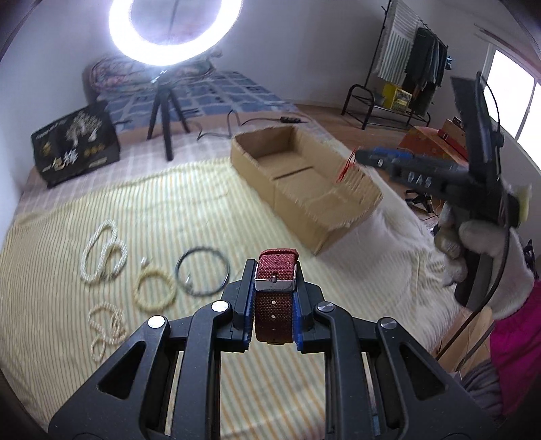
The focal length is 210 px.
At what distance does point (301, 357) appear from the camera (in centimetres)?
19.6

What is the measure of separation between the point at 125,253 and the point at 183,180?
174 millimetres

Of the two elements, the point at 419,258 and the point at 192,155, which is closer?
the point at 419,258

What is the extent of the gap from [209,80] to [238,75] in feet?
0.88

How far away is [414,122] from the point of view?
94.09 inches

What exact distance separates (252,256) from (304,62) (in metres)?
1.91

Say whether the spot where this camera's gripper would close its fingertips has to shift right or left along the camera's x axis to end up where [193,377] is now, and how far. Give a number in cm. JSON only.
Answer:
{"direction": "left", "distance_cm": 2.1}

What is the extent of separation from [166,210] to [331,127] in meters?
1.56

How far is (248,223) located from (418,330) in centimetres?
32.3

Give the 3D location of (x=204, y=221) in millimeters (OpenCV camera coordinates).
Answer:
(-101, 11, 306)

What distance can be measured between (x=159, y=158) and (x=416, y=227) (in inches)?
23.22

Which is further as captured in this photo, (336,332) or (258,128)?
(258,128)

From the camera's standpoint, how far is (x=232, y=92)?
85.9 cm

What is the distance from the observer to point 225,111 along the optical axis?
665 millimetres

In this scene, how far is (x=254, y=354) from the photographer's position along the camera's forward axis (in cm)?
19.3

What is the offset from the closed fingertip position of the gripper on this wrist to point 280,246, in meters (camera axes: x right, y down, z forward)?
(0.013, 0.012, 0.168)

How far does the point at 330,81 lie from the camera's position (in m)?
1.75

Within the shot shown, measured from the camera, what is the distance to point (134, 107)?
647 mm

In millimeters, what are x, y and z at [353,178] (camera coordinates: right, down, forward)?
(160, -69, 380)

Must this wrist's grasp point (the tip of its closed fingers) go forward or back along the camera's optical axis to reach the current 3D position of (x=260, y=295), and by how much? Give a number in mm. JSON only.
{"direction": "back", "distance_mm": 39}

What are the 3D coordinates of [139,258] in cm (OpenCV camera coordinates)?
(-18.2, 6.2, 24.3)

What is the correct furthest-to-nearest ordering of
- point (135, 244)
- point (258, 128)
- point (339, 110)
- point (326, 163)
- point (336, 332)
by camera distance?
point (339, 110) > point (258, 128) > point (326, 163) > point (135, 244) > point (336, 332)

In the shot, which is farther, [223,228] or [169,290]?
[223,228]

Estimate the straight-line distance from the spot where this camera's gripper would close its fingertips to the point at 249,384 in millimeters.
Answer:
154

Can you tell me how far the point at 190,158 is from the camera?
0.41 m

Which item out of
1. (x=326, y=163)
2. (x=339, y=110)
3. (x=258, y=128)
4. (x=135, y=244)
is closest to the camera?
(x=135, y=244)

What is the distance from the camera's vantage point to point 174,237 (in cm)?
27.7
